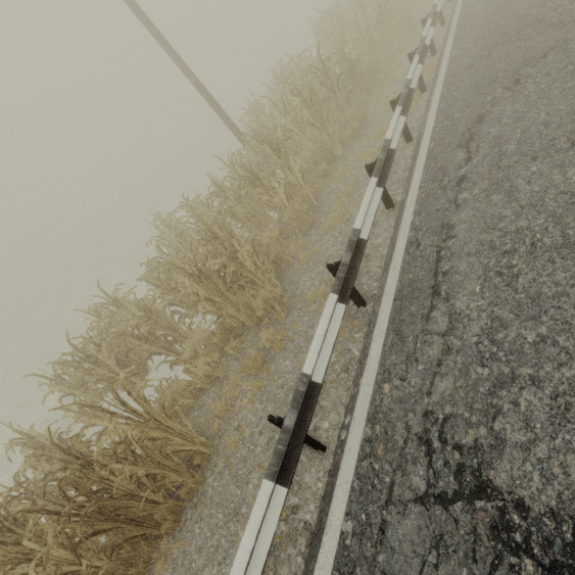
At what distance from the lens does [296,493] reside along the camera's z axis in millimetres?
3501

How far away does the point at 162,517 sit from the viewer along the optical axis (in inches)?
164

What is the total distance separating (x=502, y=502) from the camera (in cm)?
233

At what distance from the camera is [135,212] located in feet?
76.7

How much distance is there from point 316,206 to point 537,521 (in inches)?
242

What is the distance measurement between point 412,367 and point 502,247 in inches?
67.1

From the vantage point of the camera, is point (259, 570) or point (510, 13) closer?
point (259, 570)

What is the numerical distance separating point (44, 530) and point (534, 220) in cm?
651

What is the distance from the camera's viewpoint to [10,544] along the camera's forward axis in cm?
377

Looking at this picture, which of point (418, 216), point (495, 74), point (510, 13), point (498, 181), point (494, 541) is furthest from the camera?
point (510, 13)

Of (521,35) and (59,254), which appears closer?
(521,35)

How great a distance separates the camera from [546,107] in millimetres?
4510

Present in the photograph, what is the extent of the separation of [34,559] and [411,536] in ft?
12.0

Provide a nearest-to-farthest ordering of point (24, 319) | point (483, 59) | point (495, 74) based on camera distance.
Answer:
point (495, 74)
point (483, 59)
point (24, 319)

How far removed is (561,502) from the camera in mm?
2144

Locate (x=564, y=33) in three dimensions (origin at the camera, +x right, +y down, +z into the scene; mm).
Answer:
(4693, -4309, 5342)

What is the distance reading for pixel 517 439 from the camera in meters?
2.49

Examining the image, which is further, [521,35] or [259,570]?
[521,35]

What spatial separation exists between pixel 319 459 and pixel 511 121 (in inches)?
216

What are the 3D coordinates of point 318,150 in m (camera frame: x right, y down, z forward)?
(0.78, -3.42, 8.10)

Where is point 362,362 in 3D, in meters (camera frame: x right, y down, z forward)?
(0.90, 0.89, 3.91)

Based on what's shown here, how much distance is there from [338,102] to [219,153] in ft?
36.7
